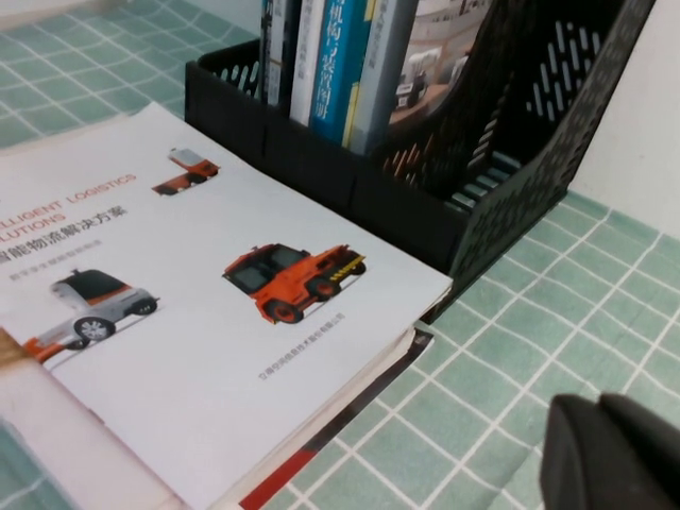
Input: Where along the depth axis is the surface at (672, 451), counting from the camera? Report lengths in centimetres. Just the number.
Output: 9.1
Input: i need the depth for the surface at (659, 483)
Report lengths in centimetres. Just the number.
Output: 8.4
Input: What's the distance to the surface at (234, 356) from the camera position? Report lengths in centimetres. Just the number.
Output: 37.4
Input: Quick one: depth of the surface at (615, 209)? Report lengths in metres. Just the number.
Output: 0.608
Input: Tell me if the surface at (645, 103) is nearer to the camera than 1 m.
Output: Yes.
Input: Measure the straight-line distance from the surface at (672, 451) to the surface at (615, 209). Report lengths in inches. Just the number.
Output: 22.3
